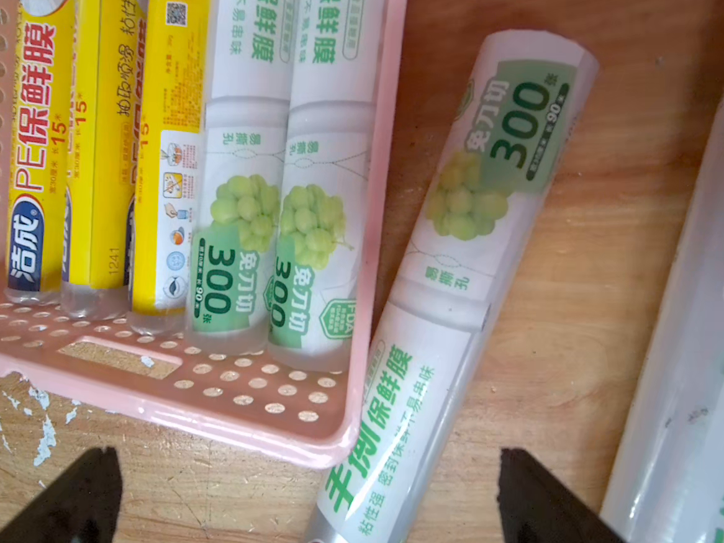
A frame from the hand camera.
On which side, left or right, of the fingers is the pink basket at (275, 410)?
left
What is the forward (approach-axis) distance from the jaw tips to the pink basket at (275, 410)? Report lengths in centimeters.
6.9
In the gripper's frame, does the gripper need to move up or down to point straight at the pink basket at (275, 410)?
down
